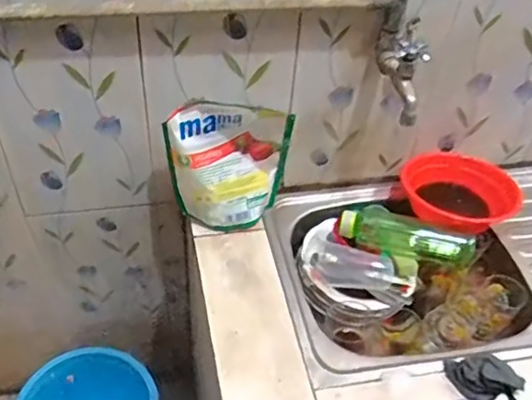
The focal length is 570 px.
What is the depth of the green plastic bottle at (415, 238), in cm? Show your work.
Endpoints: (339, 217), (473, 259)
Actual size ≈ 24.3 cm
Size in pixels = √((473 - 339)² + (259 - 217)²) = 140 px
Distance from the camera = focal length · actual size / size in pixels = 570 · 24.3 / 140 = 98.9 cm
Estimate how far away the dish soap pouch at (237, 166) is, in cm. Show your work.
Endpoints: (162, 132), (292, 132)
Actual size ≈ 21.9 cm
Size in pixels = 292 - 162 = 130 px
Distance from the camera = focal length · actual size / size in pixels = 570 · 21.9 / 130 = 96.0 cm
